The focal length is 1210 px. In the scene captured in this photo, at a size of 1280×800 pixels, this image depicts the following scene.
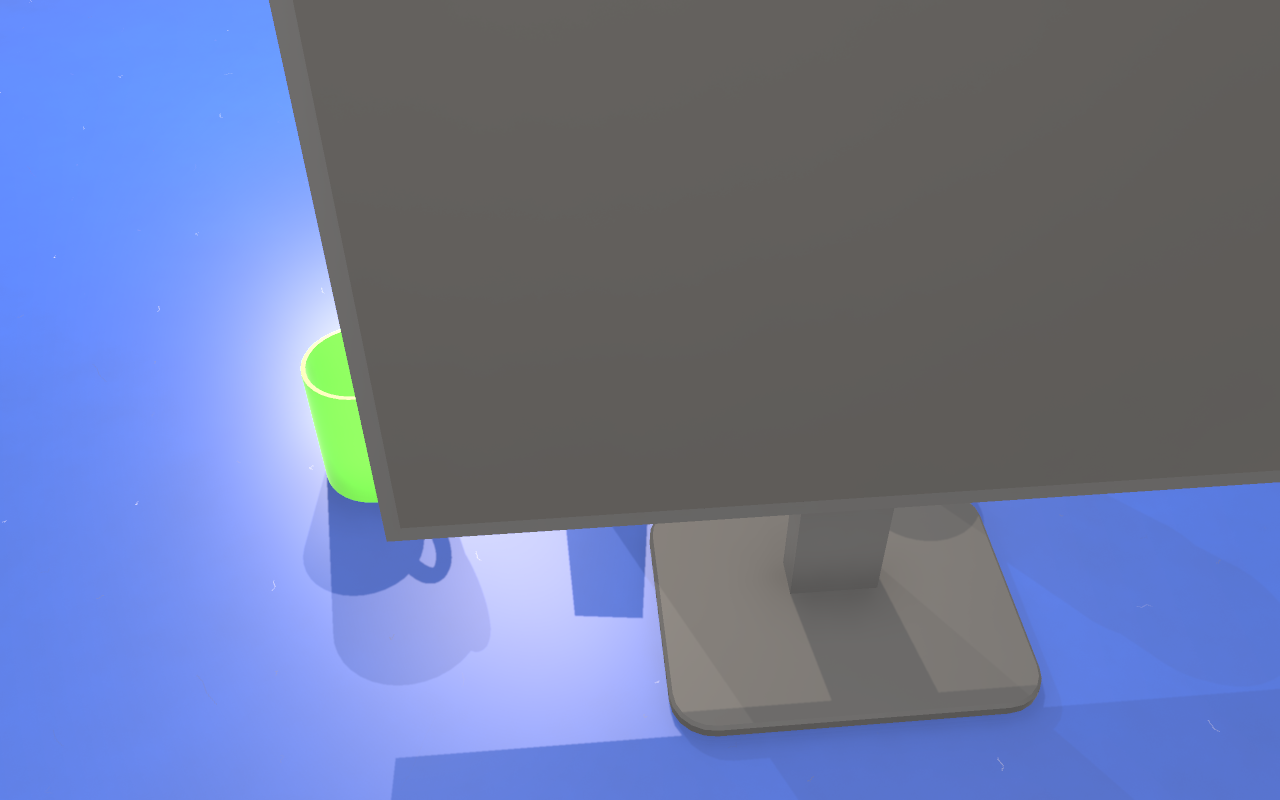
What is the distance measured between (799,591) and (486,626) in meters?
0.20

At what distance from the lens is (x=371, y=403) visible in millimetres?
600

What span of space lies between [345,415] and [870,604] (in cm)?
34.9

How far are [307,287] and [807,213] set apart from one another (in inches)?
22.38

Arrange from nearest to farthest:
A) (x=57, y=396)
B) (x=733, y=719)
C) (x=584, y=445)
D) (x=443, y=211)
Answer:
1. (x=443, y=211)
2. (x=584, y=445)
3. (x=733, y=719)
4. (x=57, y=396)

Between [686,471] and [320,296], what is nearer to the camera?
[686,471]

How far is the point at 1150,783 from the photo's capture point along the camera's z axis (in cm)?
66.9

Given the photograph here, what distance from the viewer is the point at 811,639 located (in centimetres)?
72.7

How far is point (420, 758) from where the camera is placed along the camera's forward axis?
26.75 inches

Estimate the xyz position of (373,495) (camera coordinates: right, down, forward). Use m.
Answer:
(-0.180, 0.064, 0.816)

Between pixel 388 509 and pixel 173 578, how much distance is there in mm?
209

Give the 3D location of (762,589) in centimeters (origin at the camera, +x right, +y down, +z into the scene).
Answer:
(7.6, 11.8, 75.4)

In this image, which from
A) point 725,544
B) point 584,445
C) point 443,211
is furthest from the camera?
point 725,544

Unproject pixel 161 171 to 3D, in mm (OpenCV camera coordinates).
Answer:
(-444, -212, 1122)

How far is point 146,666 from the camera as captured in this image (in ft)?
2.38

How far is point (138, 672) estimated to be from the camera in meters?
0.72

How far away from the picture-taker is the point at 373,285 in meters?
0.55

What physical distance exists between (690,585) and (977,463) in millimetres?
195

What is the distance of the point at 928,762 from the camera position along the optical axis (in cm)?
67.8

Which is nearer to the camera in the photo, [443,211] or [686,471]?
[443,211]

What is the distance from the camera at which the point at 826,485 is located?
671 millimetres

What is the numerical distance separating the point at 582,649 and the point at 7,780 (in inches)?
12.87
